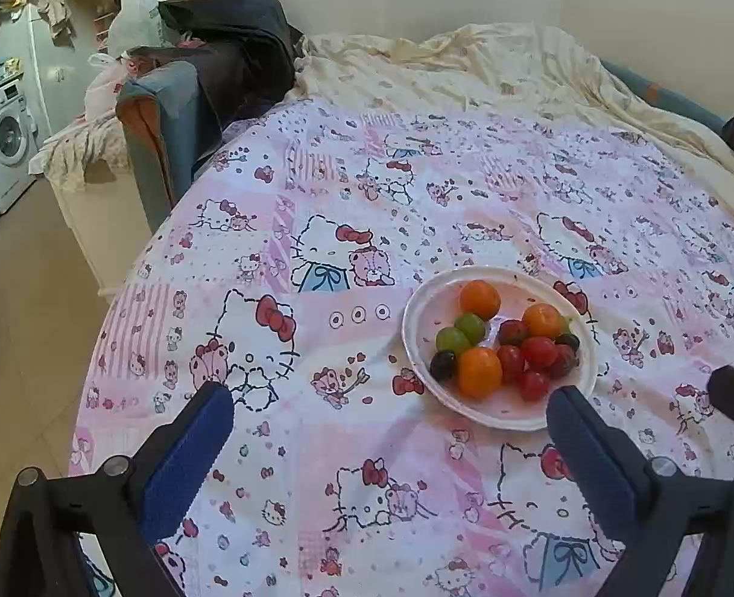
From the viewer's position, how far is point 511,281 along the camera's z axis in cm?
39.3

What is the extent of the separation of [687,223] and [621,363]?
1.491 ft

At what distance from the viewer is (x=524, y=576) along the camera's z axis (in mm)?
174

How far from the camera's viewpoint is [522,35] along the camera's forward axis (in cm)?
115.9

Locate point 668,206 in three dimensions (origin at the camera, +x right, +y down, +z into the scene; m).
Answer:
(0.601, -0.177, 0.545)

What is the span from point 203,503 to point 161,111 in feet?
1.476

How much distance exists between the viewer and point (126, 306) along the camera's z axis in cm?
31.4

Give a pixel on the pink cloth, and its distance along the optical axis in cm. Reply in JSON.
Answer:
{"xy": [387, 195], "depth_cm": 51.7}

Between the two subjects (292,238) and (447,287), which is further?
(292,238)

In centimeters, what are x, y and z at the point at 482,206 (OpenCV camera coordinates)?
(16.8, -13.5, 51.3)

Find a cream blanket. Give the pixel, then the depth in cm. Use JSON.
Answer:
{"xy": [507, 67], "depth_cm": 114.2}

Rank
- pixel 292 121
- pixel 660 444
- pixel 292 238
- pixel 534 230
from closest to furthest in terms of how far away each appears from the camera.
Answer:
1. pixel 660 444
2. pixel 292 238
3. pixel 534 230
4. pixel 292 121

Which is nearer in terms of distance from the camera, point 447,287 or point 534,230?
point 447,287

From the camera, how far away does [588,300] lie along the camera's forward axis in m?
0.366

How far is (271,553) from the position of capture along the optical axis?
0.202 metres

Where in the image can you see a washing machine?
(6, 140)

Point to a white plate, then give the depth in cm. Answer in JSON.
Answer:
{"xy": [426, 308], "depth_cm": 36.5}

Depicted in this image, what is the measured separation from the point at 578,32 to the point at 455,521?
1905 mm

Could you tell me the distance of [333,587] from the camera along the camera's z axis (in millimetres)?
187

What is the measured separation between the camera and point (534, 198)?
1.713 feet

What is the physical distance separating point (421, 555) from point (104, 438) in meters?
0.261
